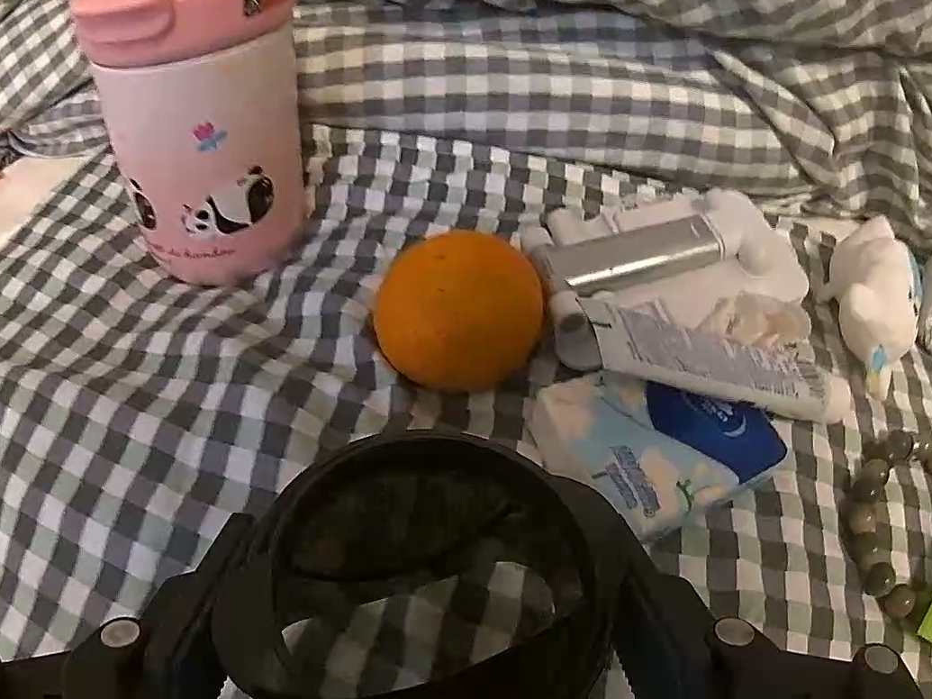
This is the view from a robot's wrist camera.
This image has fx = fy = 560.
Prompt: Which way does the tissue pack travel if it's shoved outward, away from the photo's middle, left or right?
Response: right

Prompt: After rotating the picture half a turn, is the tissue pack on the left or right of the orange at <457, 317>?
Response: left

